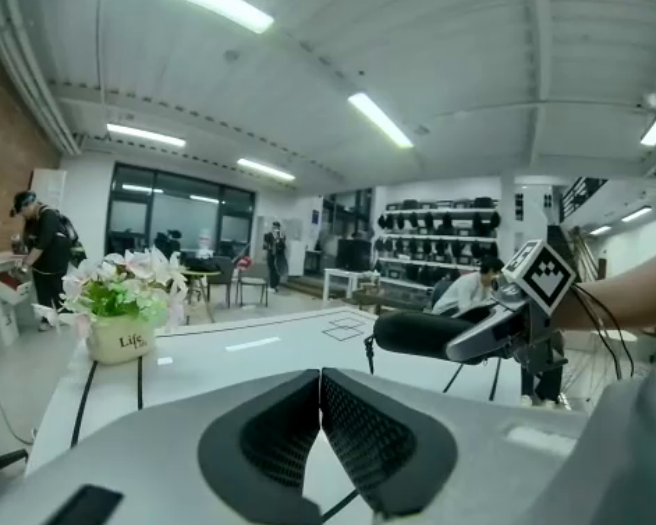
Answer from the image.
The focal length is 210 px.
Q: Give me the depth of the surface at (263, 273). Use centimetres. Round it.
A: around 346 cm
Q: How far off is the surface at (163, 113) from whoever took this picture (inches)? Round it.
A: around 81 in
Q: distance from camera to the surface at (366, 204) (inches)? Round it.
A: around 183 in
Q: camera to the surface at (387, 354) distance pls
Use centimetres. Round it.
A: around 44 cm
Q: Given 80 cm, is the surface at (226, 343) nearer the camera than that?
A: yes
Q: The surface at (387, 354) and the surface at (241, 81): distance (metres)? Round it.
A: around 2.86 m
